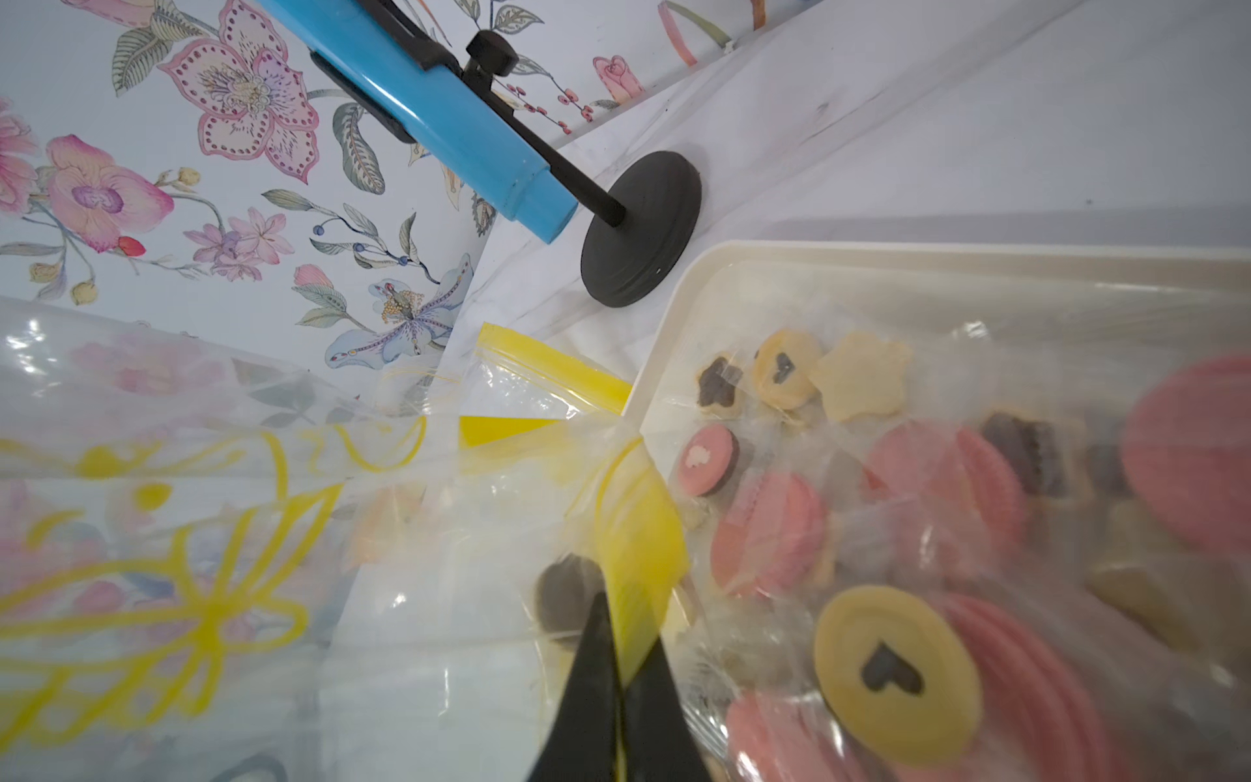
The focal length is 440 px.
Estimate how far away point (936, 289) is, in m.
0.149
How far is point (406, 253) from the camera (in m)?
0.629
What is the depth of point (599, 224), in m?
0.340
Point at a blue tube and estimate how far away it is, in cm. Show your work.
Pixel: (436, 107)
Edges: (402, 125), (449, 71)
Span in the image = √((449 - 402)² + (125 - 71)²) = 72 px
Actual span ≈ 3.0 cm
Depth = focal length · actual span / span in the image = 440 · 3.0 / 72 = 18.3 cm
